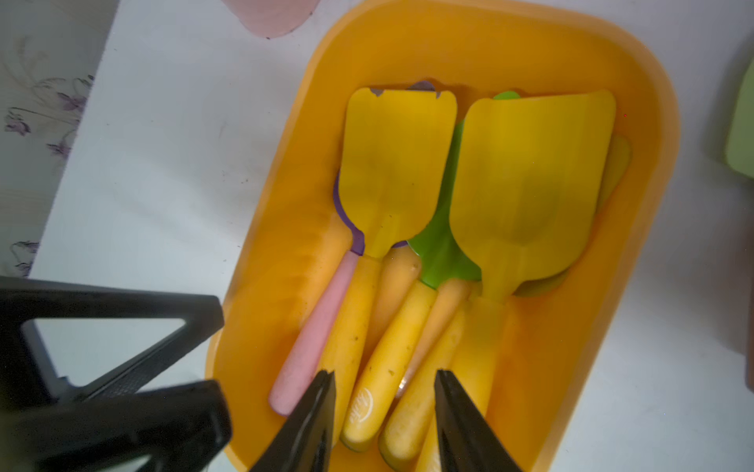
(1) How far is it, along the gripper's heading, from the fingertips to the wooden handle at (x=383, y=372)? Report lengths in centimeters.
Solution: 4.6 centimeters along the approach axis.
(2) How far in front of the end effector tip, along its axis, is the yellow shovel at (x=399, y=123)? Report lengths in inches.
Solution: 4.3 inches ahead.
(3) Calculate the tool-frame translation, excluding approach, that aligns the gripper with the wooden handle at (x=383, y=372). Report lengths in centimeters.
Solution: Go 0.3 centimeters right and 5.2 centimeters down.
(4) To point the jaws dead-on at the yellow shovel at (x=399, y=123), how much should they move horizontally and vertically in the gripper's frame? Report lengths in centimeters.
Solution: The gripper should go 1.2 centimeters right and 7.3 centimeters up.
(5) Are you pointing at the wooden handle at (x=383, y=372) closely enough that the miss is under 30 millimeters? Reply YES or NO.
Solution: NO
